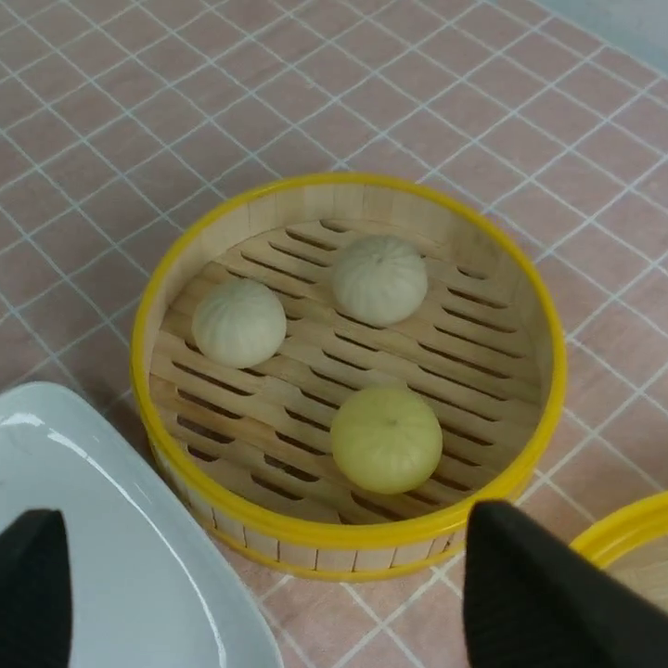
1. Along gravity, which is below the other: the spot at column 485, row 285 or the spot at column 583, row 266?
The spot at column 583, row 266
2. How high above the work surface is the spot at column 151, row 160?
0.0 cm
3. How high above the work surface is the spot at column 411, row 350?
2.6 cm
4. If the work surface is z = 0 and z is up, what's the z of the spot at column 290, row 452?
2.6 cm
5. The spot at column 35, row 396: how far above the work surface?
2.3 cm
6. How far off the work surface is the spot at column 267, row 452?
2.5 cm
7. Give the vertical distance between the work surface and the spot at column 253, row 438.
2.7 cm
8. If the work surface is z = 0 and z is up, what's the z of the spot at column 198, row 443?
2.8 cm
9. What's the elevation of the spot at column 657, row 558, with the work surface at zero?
1.8 cm
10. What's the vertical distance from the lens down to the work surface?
43.0 cm
